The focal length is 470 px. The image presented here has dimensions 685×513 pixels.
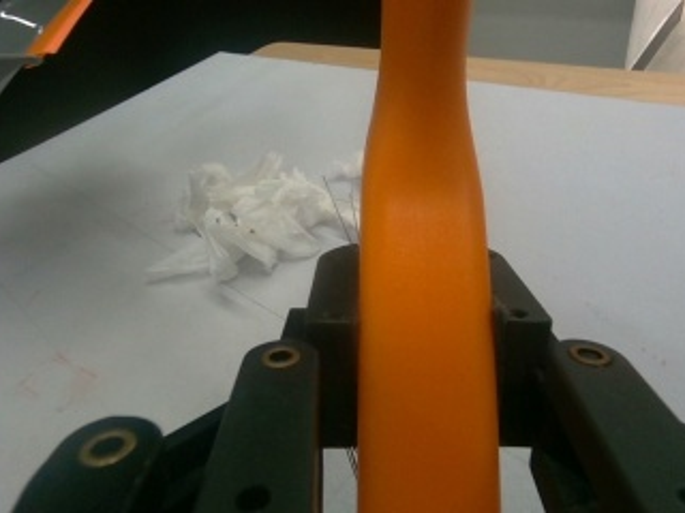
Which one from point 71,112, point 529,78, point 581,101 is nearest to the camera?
point 581,101

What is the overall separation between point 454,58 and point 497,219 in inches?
8.28

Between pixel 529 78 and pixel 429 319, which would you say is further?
pixel 529 78

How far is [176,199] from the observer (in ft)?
1.272

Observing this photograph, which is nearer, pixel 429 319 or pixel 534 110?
pixel 429 319

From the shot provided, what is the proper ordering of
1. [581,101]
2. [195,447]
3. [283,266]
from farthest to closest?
[581,101] → [283,266] → [195,447]

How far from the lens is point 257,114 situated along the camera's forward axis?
1.579 feet

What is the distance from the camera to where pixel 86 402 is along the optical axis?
0.249 meters

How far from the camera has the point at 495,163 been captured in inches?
12.84

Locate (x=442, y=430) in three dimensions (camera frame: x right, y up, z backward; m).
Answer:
(0.015, -0.026, -0.069)

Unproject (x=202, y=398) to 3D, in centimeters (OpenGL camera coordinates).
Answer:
(-6.9, -7.1, -23.4)

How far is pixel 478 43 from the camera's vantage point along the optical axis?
1783 mm

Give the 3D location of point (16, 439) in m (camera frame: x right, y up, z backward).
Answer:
(-0.165, -0.093, -0.242)

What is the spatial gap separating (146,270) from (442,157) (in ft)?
0.937

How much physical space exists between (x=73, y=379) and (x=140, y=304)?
5.6 cm

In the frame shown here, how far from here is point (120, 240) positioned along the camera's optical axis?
1.181ft

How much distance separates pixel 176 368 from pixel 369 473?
0.206 m

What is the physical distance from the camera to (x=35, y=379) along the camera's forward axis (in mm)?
271

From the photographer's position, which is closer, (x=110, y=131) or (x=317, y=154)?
(x=317, y=154)

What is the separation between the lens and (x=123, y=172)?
1.463ft

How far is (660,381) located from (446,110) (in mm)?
170

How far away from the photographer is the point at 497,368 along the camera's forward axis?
76 millimetres
